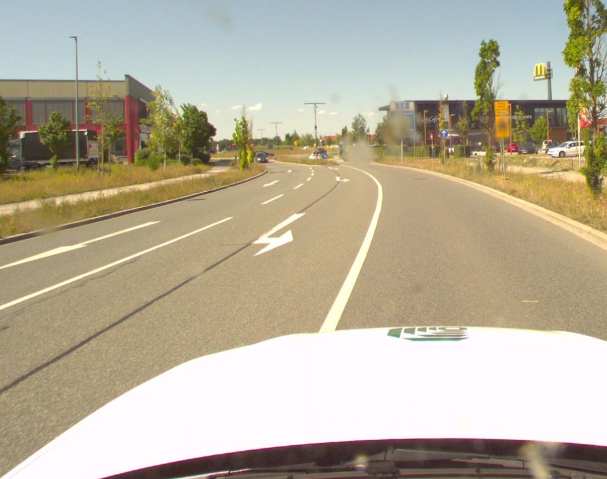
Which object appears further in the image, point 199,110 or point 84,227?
point 199,110

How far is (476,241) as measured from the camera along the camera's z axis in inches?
298

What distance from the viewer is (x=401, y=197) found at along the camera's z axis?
15.0 meters

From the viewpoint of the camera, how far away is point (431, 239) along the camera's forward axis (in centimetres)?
798

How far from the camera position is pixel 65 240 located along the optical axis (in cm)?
1134

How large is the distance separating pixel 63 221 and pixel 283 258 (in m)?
8.34

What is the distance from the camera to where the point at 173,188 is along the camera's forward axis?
77.9 feet

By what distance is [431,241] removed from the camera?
7.76 meters

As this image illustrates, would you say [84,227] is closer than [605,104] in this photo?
No

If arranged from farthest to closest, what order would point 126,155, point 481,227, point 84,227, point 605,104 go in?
point 126,155 > point 84,227 > point 605,104 > point 481,227

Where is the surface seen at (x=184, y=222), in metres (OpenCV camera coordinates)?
(-2.64, -0.46, 12.65)

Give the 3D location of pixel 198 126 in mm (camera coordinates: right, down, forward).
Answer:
(-13361, -15028, 68821)

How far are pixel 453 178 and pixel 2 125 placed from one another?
88.6ft

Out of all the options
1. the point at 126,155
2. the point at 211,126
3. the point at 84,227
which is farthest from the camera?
the point at 211,126

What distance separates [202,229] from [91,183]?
16.5m

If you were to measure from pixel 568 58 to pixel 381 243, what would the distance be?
692 centimetres

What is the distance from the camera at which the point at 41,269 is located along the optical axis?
322 inches

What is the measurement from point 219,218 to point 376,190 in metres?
7.15

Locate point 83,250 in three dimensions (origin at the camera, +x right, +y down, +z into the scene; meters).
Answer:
(-3.54, 0.09, 9.59)

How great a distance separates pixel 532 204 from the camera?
11.3 m

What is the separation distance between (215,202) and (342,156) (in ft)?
198

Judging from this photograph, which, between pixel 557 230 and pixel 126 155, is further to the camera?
pixel 126 155

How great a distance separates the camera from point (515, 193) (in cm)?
1343
